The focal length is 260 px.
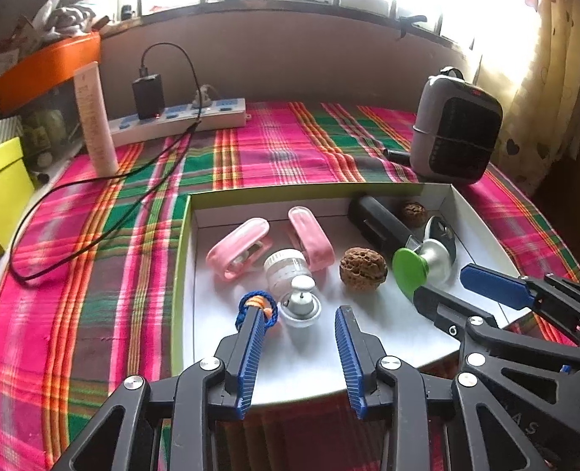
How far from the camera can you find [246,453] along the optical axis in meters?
0.10

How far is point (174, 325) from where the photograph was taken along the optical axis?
11.1 cm

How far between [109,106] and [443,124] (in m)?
0.62

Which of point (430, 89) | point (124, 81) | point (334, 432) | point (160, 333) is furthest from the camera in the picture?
point (124, 81)

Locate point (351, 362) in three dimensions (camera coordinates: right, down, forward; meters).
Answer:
(0.021, 0.043, 0.080)

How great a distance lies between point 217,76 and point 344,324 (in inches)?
21.22

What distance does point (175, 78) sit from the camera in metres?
0.43

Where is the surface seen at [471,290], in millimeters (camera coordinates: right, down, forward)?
(125, 37, 144)

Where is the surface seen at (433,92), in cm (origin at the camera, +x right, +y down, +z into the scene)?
(15.3, -15.7, 21.9)

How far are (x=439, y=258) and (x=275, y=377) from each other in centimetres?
13.1

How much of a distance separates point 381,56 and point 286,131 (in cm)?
35.2

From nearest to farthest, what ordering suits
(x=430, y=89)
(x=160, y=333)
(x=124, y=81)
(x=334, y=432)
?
(x=334, y=432)
(x=160, y=333)
(x=430, y=89)
(x=124, y=81)

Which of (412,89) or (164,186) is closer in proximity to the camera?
(164,186)

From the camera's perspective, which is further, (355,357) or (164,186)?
(164,186)

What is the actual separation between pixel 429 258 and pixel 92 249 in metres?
0.27

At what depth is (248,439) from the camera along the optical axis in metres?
0.10

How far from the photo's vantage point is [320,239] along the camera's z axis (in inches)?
6.83

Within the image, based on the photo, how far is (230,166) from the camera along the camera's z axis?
27.3 centimetres

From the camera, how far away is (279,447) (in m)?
0.10

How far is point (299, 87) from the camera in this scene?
0.50m

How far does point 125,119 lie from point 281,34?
0.34 m

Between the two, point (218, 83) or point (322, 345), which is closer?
point (322, 345)

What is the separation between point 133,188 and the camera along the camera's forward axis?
0.25m
